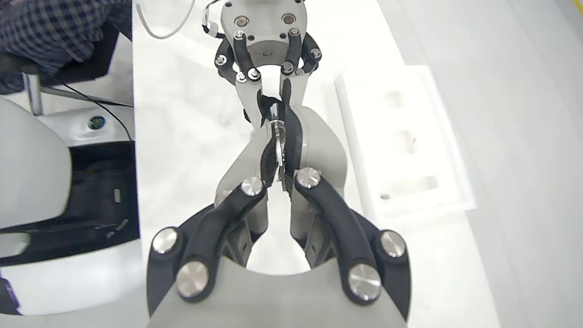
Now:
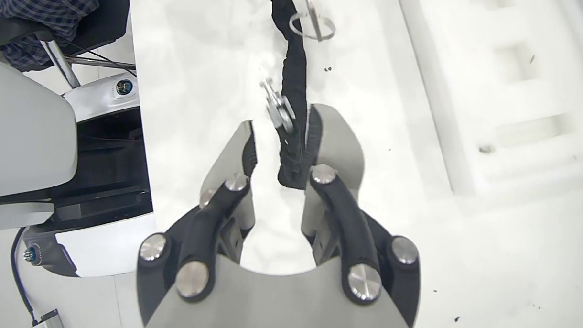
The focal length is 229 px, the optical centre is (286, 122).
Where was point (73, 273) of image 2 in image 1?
[14, 310]
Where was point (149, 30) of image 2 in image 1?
[149, 89]
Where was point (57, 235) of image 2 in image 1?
[1, 269]
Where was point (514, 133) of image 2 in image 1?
[402, 187]
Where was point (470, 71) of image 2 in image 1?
[377, 146]
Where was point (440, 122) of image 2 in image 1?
[358, 178]
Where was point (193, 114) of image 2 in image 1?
[182, 161]
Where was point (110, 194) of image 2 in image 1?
[63, 228]
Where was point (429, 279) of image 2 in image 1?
hidden
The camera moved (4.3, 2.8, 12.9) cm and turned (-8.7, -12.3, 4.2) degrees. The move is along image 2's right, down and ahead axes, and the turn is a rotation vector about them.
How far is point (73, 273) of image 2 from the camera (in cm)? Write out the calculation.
In image 1: (14, 310)
Lens distortion: too large to triangulate
Depth ≈ 61.0 cm
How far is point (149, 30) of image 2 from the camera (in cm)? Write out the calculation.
In image 1: (149, 89)
Lens distortion: small
Corrected for the turn = (149, 89) rotated by (8.7, 12.3, -4.2) degrees = (203, 65)
Shift in x = 203 − 149 = 54 px
Pixels from centre = 203 − 286 = -83 px
Depth = (focal length × move right − pixels from centre × move ahead) ÷ shift = (229 × 4.3 − (-83) × 12.9) ÷ 54 = (984.7 − (-1070.7)) ÷ 54 = 2055.4 ÷ 54 = 38.1 cm
